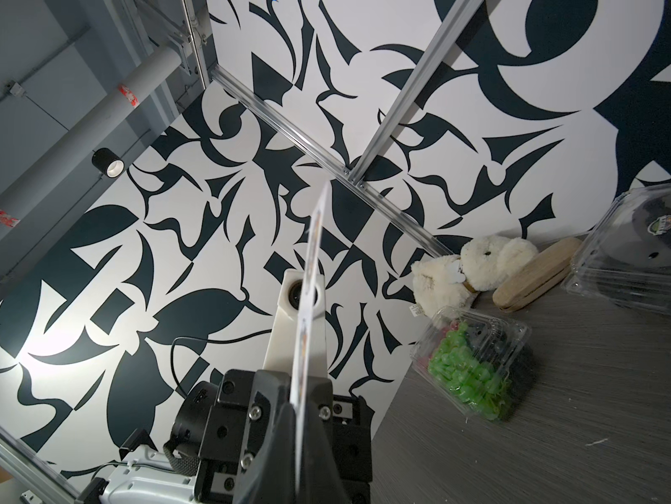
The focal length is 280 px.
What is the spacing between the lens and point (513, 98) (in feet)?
1.609

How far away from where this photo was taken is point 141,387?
63.5 cm

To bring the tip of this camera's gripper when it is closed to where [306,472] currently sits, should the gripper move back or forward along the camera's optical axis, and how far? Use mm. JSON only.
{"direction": "back", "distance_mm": 28}

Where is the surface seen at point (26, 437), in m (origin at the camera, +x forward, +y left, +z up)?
(0.552, 0.704, -0.396)

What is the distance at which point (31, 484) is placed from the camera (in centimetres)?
52.3

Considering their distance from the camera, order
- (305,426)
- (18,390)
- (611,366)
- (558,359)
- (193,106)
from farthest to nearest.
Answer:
1. (193,106)
2. (18,390)
3. (558,359)
4. (611,366)
5. (305,426)

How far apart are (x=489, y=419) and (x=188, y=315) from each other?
2.179 ft

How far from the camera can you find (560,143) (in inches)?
20.02

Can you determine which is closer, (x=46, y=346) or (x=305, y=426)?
(x=305, y=426)

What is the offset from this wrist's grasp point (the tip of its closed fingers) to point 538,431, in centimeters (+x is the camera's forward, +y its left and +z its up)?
(31.5, -27.9, -17.1)

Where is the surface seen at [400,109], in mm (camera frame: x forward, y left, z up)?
(586, -126, 265)

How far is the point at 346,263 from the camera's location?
836 mm

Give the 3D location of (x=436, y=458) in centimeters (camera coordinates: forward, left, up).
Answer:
(51.0, -17.2, -33.5)

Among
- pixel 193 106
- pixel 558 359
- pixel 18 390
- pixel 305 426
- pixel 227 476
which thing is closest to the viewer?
pixel 305 426

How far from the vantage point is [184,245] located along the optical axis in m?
0.719

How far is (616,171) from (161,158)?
969 millimetres

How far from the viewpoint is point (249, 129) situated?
2.728ft

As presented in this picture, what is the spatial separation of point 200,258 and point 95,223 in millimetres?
285

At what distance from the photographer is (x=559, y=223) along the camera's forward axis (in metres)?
0.623

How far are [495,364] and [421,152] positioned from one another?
17.08 inches

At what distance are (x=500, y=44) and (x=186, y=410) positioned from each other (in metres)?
0.584

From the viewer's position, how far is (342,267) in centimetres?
83.2

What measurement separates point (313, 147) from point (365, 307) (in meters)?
0.468

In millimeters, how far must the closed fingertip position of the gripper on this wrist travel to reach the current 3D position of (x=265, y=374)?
76

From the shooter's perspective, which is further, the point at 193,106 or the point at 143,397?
the point at 193,106

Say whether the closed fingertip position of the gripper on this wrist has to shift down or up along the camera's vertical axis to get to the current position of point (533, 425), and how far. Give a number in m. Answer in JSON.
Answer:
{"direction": "down", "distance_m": 0.170}

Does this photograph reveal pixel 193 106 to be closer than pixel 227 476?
No
